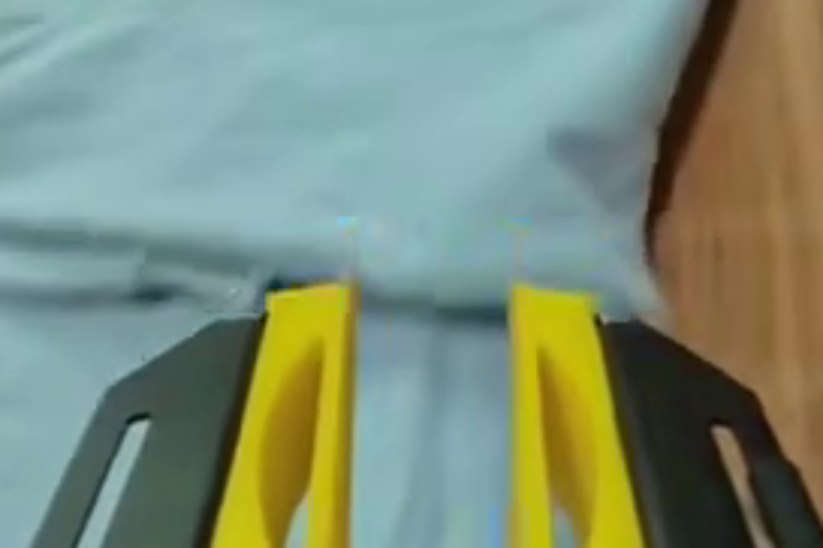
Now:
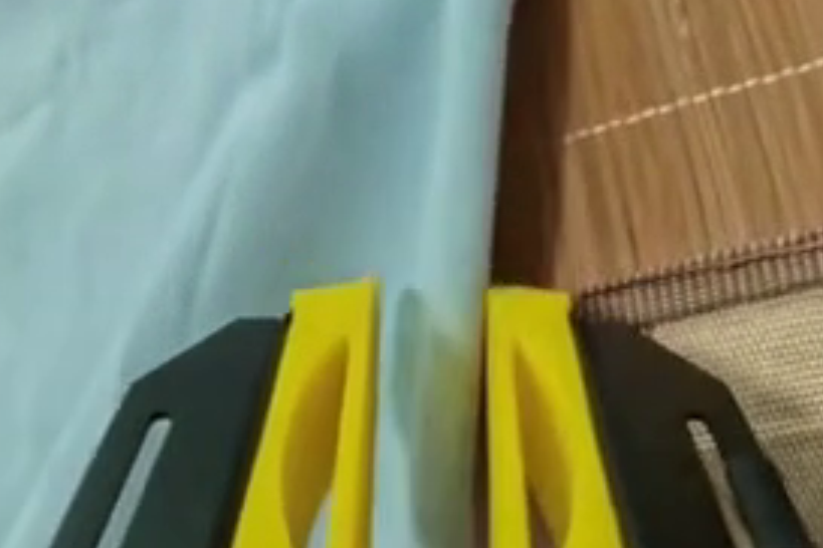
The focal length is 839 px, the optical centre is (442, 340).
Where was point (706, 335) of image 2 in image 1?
out of view
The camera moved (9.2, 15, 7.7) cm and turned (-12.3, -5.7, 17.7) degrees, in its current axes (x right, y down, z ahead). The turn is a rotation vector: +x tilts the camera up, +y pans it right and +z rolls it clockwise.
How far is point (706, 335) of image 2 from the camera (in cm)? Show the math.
In image 1: out of view, so can't triangulate
Depth ≈ 22.7 cm
